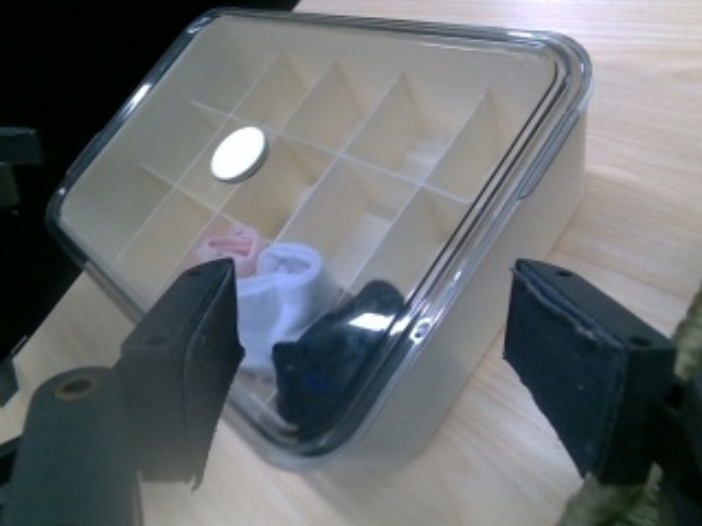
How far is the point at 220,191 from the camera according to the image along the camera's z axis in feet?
1.072

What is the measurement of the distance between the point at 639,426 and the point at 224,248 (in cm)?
22.0

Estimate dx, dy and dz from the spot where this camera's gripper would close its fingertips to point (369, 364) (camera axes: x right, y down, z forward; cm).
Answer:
(0.3, 3.0, 5.6)

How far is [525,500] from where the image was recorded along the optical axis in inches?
7.80

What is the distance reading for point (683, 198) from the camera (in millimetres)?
224

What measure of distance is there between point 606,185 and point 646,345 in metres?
0.199

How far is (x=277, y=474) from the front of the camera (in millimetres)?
248

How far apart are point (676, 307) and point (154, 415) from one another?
215 mm

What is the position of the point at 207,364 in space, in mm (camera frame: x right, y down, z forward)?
(-24, 17, 79)

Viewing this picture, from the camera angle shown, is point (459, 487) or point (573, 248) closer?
point (459, 487)

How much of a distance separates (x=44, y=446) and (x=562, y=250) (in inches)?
9.14

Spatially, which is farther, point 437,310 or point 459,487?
point 459,487

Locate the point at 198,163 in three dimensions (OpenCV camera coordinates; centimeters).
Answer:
(-10.7, -7.0, 33.0)

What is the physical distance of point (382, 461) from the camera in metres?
0.197

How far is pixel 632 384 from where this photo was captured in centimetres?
7.0

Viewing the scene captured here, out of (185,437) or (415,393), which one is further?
(415,393)

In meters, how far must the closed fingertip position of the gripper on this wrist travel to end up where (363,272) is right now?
0.114

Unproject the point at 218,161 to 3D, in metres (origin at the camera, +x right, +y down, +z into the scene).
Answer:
(-0.073, -0.056, 0.260)

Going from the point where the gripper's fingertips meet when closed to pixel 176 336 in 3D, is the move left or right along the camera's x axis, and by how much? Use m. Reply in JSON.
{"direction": "left", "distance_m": 0.030}

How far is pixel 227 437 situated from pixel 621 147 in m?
0.265

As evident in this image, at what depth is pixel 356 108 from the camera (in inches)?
12.97

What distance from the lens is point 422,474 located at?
0.220 meters

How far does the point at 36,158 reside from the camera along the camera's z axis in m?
0.310

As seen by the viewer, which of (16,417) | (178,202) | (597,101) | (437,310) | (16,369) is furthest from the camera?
(16,369)

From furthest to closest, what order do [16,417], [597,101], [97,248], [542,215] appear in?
[16,417], [97,248], [597,101], [542,215]

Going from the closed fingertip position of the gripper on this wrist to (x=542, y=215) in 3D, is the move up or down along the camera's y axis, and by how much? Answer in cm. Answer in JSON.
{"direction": "up", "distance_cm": 2.6}
